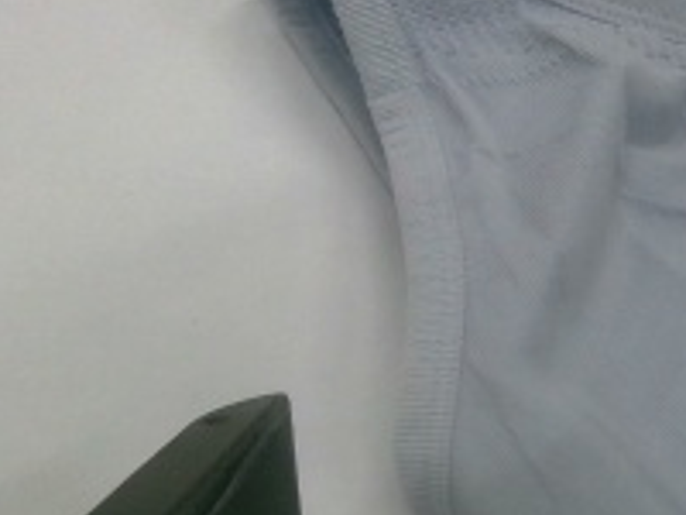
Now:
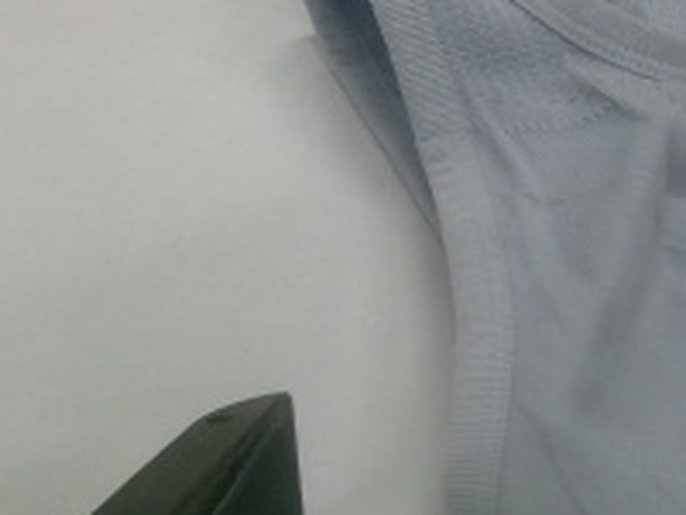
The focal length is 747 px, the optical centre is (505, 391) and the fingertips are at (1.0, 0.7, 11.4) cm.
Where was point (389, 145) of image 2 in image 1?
[344, 107]
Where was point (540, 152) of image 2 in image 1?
[494, 105]
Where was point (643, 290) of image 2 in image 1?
[603, 243]
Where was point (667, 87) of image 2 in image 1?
[627, 32]
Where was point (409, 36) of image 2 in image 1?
out of view
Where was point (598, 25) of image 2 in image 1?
out of view
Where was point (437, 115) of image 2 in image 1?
[387, 70]
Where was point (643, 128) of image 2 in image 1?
[601, 75]
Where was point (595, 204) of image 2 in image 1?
[550, 155]
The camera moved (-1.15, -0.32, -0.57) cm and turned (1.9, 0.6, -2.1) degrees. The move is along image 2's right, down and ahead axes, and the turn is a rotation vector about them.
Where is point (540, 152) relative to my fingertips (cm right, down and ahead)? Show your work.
Same point in image 1: (494, 105)
Lens distortion: small
Without the rotation = (494, 105) rotated by (-1.9, -0.6, 2.1) degrees = (496, 133)
Parallax in x = 496 − 540 = -44 px
Pixels from centre = 496 − 505 = -9 px
Depth = (focal length × move right − pixels from centre × move ahead) ÷ parallax = (747 × (-1.15) − (-9) × (-0.57)) ÷ (-44) = (-859.05 − 5.13) ÷ (-44) = -864.18 ÷ (-44) = 19.6 cm
Right of the camera = (x − centre x) × depth ÷ focal length = (540 − 505) × 19.6 ÷ 747 = 0.9 cm
Down from the camera = (y − centre y) × depth ÷ focal length = (152 − 391) × 19.6 ÷ 747 = -6.3 cm
From the fingertips = (right, down, depth) − fingertips = (0.9, -6.3, 19.6) − (1.0, 0.7, 11.4) = (-0.1, -7.0, 8.2) cm
If I closed now, would that point be between the fingertips? no
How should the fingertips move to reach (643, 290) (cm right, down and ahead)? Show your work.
Same point in image 1: (603, 243)
Lens distortion: small
Without the rotation = (603, 243) rotated by (-1.9, -0.6, 2.1) degrees = (599, 272)
Parallax in x = 599 − 643 = -44 px
Pixels from centre = 599 − 505 = 94 px
Depth = (focal length × move right − pixels from centre × move ahead) ÷ parallax = (747 × (-1.15) − 94 × (-0.57)) ÷ (-44) = (-859.05 − (-53.58)) ÷ (-44) = -805.47 ÷ (-44) = 18.3 cm
Right of the camera = (x − centre x) × depth ÷ focal length = (643 − 505) × 18.3 ÷ 747 = 3.4 cm
Down from the camera = (y − centre y) × depth ÷ focal length = (290 − 391) × 18.3 ÷ 747 = -2.5 cm
From the fingertips = (right, down, depth) − fingertips = (3.4, -2.5, 18.3) − (1.0, 0.7, 11.4) = (2.4, -3.2, 6.9) cm
If I closed now, would that point be between the fingertips? no
